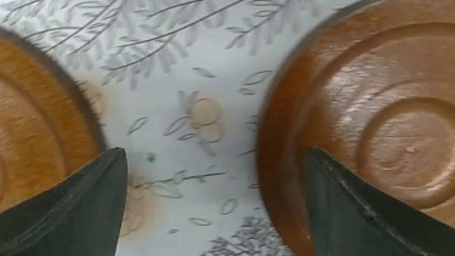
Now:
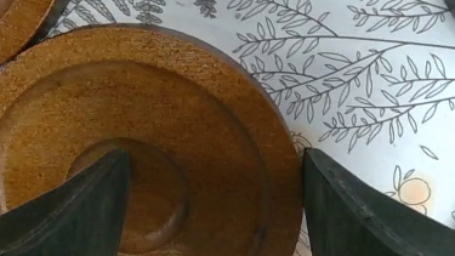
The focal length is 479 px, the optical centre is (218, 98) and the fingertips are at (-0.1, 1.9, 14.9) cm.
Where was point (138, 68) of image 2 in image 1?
out of view
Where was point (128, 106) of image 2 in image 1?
out of view
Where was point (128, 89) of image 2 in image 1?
out of view
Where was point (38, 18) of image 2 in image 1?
out of view
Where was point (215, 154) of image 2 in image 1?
[9, 116]
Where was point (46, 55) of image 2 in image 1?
out of view
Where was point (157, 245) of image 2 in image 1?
out of view
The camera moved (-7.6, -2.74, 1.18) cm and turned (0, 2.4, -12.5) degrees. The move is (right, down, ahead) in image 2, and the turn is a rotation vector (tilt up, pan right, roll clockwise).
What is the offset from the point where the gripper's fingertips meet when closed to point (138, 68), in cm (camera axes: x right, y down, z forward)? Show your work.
In image 1: out of view, so can't triangulate
Depth ~ 13.8 cm
Right of the camera = (x - centre x) * depth / focal length = (138 - 218) * 13.8 / 479 = -2.3 cm
Down from the camera = (y - centre y) * depth / focal length = (68 - 98) * 13.8 / 479 = -0.9 cm
From the fingertips = (right, down, depth) - fingertips = (-2.3, -0.9, 13.8) - (-0.1, 1.9, 14.9) = (-2.2, -2.8, -1.1) cm
Between the fingers? no
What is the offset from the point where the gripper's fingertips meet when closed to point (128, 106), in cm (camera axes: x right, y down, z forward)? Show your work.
In image 1: out of view, so can't triangulate
Depth ~ 14.2 cm
Right of the camera = (x - centre x) * depth / focal length = (128 - 218) * 14.2 / 479 = -2.7 cm
Down from the camera = (y - centre y) * depth / focal length = (106 - 98) * 14.2 / 479 = 0.2 cm
From the fingertips = (right, down, depth) - fingertips = (-2.7, 0.2, 14.2) - (-0.1, 1.9, 14.9) = (-2.6, -1.7, -0.7) cm
Between the fingers? maybe
